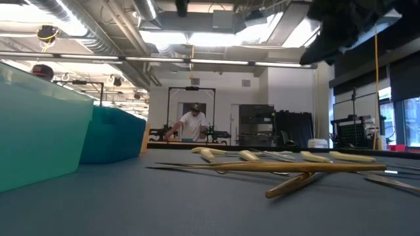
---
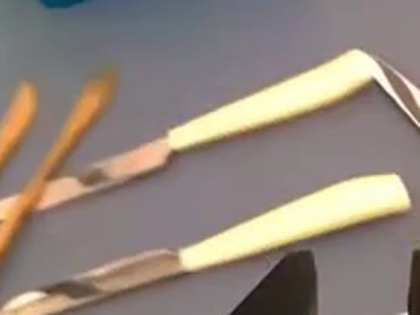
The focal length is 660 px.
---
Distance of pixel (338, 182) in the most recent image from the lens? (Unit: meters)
The camera sees pixel (338, 182) in the most recent image at a depth of 0.321 metres.
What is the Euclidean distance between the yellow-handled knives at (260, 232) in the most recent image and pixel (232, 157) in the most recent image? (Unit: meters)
The distance of the yellow-handled knives at (260, 232) in the most recent image from pixel (232, 157) in the most recent image is about 0.051 metres.
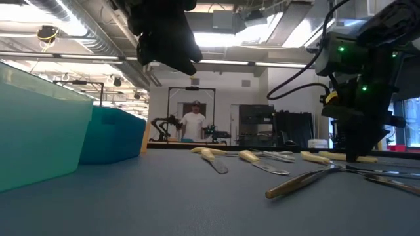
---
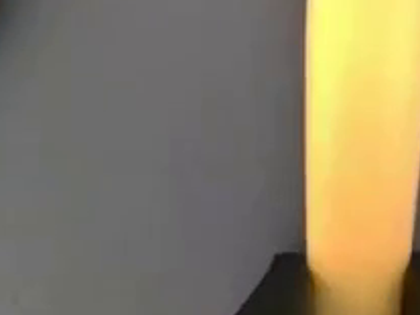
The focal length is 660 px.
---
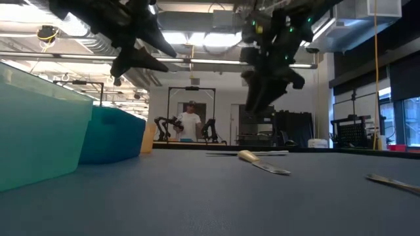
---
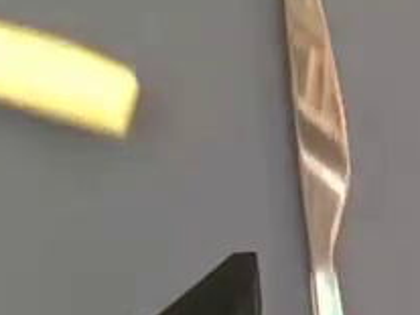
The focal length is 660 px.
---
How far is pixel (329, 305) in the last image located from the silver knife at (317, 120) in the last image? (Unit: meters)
The actual distance between pixel (329, 305) in the last image and the silver knife at (317, 120) in the last image is close to 0.059 metres.
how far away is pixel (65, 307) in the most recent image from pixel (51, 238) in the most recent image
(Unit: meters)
Measured point to point, pixel (51, 238) in the most recent image and pixel (65, 307) in the most recent image are 0.021 metres apart.
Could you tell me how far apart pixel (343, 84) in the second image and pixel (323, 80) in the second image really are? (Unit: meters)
Taking depth into account, pixel (343, 84) in the second image and pixel (323, 80) in the second image are 0.011 metres apart.
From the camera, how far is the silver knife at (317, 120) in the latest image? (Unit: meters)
From where the picture was taken, the silver knife at (317, 120) in the latest image is about 0.210 metres away.
